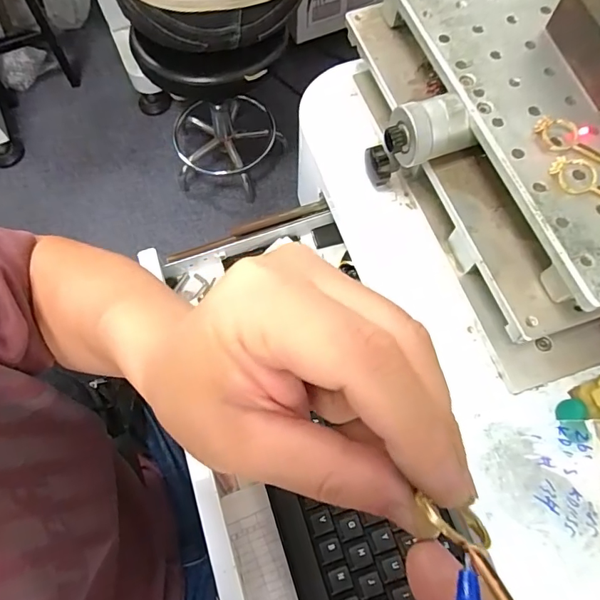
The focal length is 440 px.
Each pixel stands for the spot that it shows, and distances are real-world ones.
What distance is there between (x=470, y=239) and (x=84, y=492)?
328 millimetres

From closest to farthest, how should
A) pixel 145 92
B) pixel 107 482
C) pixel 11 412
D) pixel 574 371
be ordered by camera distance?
pixel 11 412 < pixel 574 371 < pixel 107 482 < pixel 145 92

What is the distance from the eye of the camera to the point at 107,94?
1.371 meters

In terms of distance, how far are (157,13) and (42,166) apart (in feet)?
2.358

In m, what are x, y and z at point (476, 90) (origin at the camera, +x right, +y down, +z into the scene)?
(0.110, -0.132, 0.292)

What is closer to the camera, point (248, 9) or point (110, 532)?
point (110, 532)

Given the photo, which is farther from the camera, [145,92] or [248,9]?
[145,92]

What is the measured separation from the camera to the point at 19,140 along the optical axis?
129.5cm

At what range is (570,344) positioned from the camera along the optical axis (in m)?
0.315

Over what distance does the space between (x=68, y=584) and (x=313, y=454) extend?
0.719 feet

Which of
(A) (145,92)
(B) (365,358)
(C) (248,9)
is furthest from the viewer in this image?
(A) (145,92)

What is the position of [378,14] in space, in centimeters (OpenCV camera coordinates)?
(6.3, -23.5, 37.8)

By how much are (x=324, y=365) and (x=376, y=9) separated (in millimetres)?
369

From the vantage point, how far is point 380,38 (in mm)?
364

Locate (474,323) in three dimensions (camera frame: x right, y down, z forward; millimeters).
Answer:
(125, 18, 327)

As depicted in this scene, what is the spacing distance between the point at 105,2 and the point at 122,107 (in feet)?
0.883

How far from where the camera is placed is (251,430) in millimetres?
140

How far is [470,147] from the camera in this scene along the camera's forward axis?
12.40 inches

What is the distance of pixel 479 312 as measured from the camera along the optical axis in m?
0.327

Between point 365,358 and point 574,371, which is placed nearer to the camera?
point 365,358

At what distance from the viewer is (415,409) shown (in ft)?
0.381

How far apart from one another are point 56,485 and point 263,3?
85.3cm

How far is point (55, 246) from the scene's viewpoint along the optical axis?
31.2 centimetres
